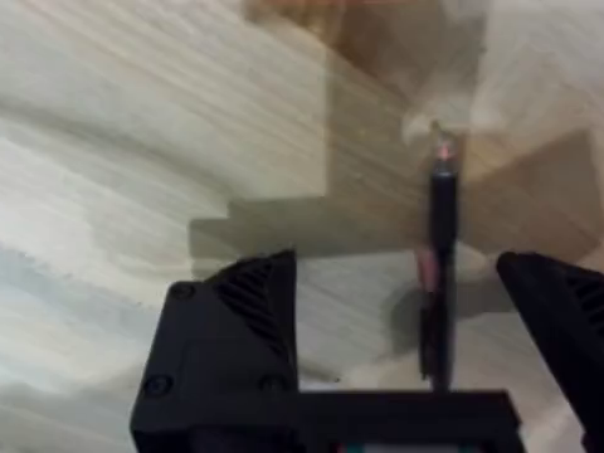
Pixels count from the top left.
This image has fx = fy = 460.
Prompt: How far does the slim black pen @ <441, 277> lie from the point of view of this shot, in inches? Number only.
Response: 8.5

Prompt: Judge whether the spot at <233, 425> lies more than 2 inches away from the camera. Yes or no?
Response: Yes

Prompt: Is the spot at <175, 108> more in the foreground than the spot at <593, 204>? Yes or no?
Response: Yes

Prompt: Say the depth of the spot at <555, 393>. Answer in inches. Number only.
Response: 10.6

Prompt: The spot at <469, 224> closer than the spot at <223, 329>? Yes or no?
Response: No

